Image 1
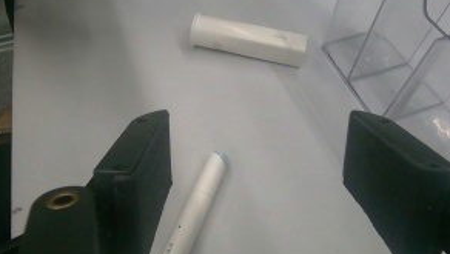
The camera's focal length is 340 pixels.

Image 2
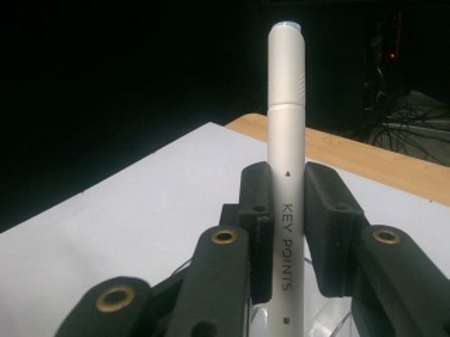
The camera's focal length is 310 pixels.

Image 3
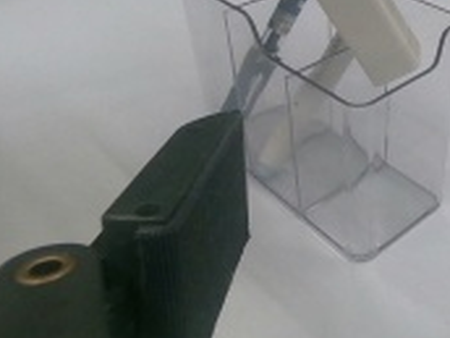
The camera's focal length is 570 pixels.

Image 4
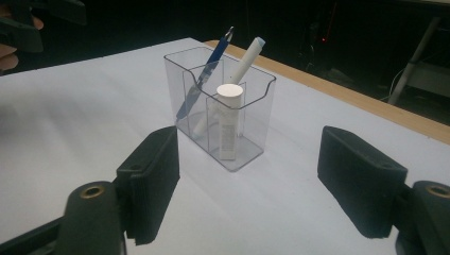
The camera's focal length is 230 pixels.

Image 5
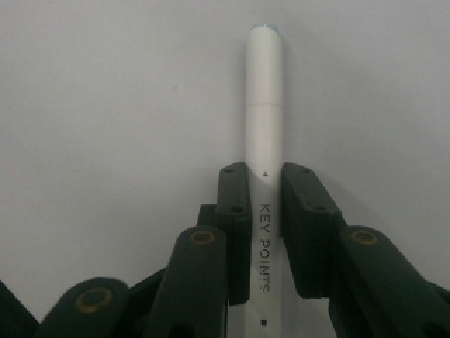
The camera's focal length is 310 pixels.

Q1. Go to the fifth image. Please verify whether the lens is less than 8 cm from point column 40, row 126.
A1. No

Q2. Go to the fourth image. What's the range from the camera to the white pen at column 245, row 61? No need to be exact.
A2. 25 cm.

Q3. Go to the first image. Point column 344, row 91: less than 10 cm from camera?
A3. No

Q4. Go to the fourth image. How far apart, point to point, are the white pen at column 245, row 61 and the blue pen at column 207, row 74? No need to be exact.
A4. Looks like 6 cm.

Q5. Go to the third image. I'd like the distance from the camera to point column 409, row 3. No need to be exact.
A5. Looks like 23 cm.

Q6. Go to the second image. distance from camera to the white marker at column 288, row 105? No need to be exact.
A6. 9 cm or so.

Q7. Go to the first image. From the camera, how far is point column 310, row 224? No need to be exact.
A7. That's 20 cm.

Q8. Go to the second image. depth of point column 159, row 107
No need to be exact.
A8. 91 cm from the camera.

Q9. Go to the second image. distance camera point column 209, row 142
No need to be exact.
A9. I'd estimate 53 cm.

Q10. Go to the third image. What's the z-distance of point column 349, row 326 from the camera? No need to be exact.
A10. 23 cm from the camera.

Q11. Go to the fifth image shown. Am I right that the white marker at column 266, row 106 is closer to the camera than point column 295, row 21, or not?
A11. Yes

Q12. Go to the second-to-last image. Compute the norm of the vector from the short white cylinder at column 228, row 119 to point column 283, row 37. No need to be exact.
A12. It comes to 157 cm.

